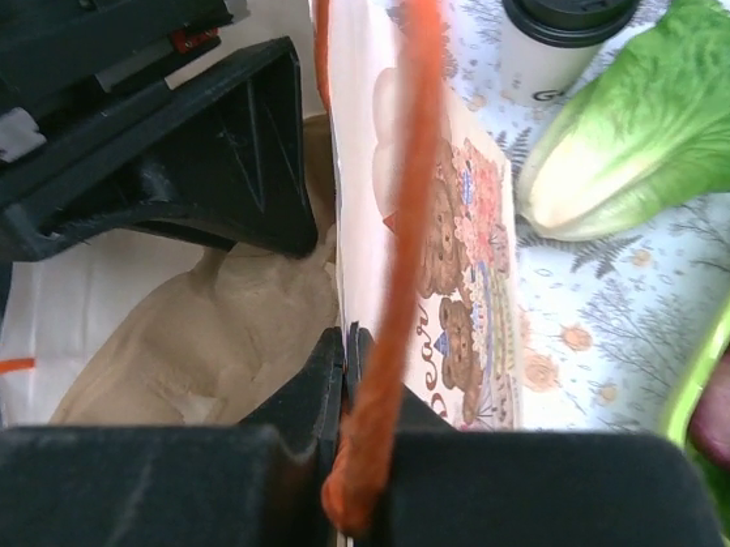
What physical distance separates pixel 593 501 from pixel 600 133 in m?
0.36

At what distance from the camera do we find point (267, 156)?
17.0 centimetres

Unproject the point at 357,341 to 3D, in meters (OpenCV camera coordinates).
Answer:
(-0.002, 0.017, 0.126)

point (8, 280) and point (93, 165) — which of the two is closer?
point (93, 165)

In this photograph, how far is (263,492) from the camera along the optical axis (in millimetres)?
35

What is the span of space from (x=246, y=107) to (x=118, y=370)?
116mm

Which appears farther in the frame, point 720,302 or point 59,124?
point 720,302

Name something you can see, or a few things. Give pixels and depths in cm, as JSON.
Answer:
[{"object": "takeout coffee", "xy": [571, 8], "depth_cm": 31.5}, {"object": "lettuce leaf", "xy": [647, 111], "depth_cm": 34.2}]

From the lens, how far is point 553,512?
0.03m

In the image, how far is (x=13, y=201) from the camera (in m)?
0.09

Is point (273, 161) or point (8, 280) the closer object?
point (273, 161)

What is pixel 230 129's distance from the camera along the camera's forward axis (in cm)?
15.4

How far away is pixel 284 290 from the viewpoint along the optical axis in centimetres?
19.6

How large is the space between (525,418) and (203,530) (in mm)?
387

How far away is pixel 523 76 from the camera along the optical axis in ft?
1.27

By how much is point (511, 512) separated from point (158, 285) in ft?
0.69

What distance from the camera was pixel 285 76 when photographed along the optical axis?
0.16m

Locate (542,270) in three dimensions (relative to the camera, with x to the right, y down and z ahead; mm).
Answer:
(139, -2, 404)
